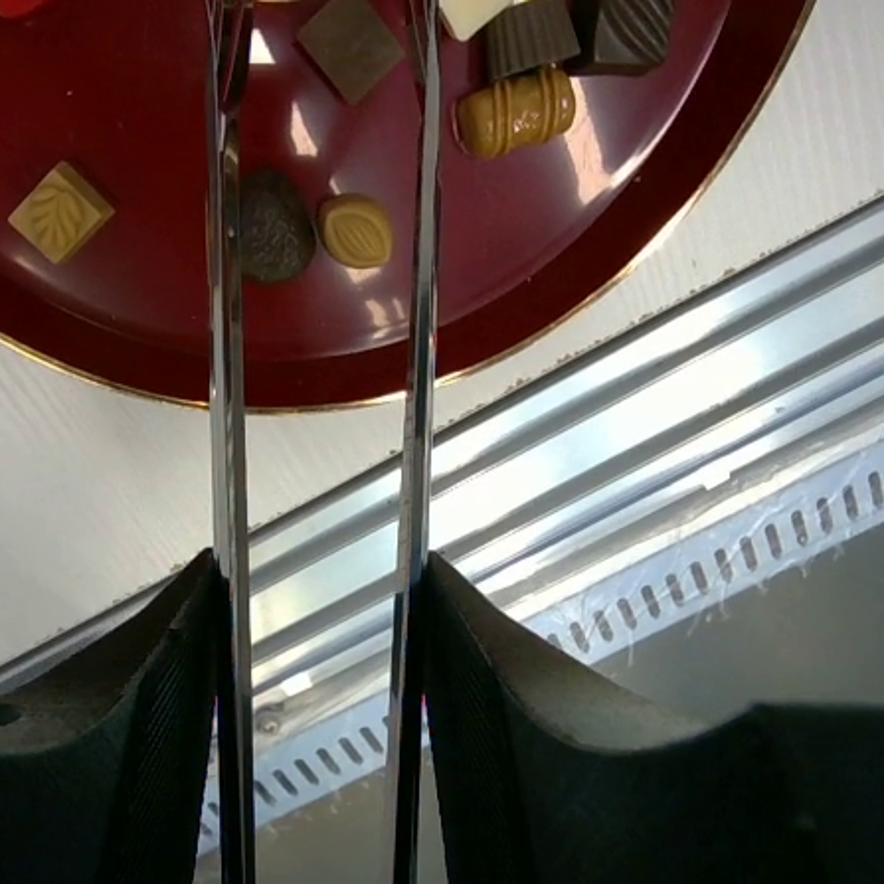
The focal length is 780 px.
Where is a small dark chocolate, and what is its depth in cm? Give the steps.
Position in the image: (279, 236)
Edge pixels: (277, 173), (277, 281)
Apparent size = 281 - 173 = 108 px
Physical size ≈ 3.3 cm
Depth = focal length * physical size / apparent size = 780 * 3.3 / 108 = 23.8 cm
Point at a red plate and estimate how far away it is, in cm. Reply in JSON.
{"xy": [89, 84], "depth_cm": 22.1}
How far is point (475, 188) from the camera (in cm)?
24.5
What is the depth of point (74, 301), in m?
0.245
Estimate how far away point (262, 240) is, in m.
0.230
